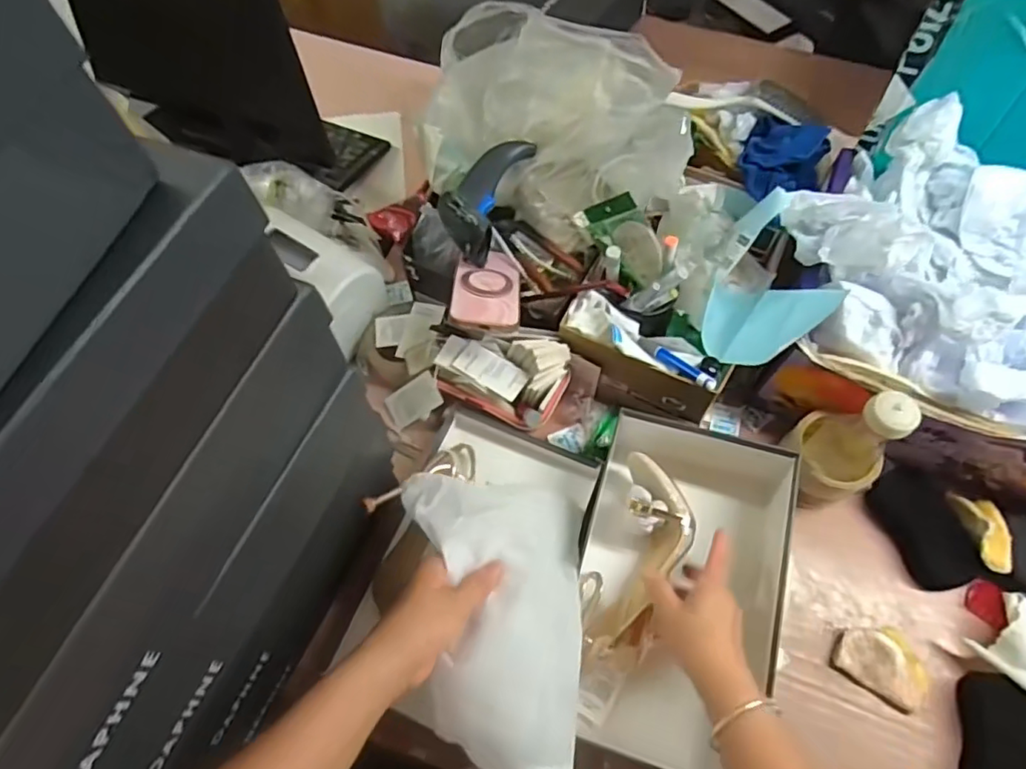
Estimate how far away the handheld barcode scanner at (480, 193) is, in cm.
67.3
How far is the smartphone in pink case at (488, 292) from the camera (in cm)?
64.0
